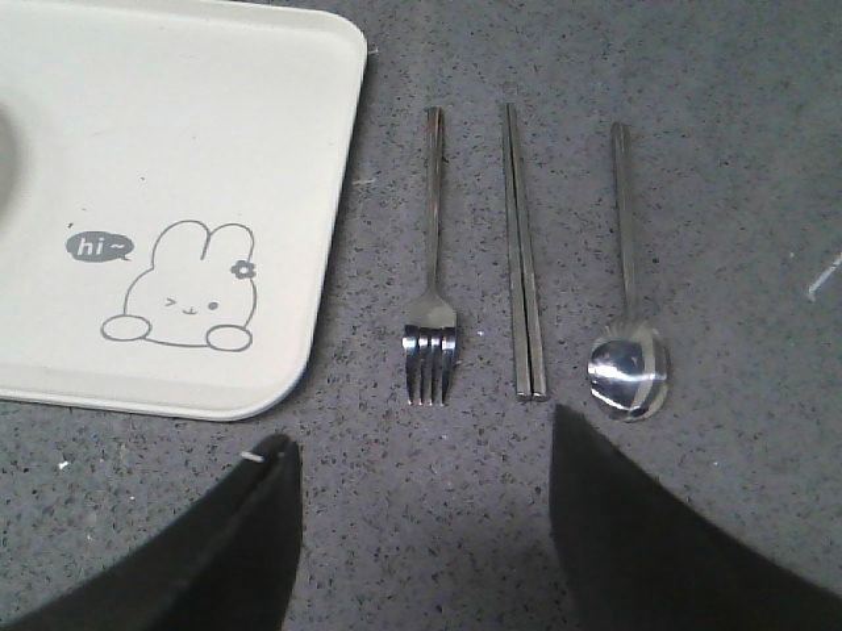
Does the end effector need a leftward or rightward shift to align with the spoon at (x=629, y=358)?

right

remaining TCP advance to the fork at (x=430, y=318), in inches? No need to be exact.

7 in

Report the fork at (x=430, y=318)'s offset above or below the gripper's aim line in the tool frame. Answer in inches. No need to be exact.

2 in down

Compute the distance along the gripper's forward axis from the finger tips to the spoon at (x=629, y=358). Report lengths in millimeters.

176 mm

